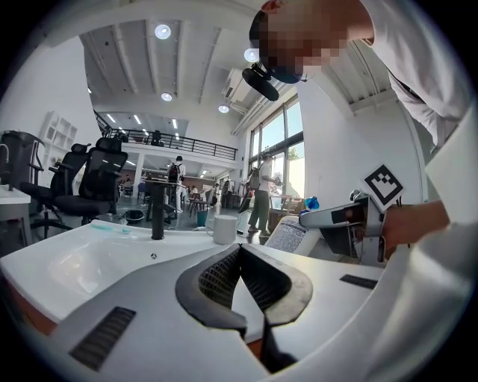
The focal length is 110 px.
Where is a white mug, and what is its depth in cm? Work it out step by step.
Position in the image: (225, 224)
Endpoints: (213, 229), (235, 229)
Apparent size = 235 − 213 = 22 px
Actual size ≈ 7.8 cm
Distance = focal length × actual size / apparent size = 110 × 7.8 / 22 = 39.0 cm
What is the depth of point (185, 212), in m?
3.343
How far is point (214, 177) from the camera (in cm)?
925.4
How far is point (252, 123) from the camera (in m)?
5.646
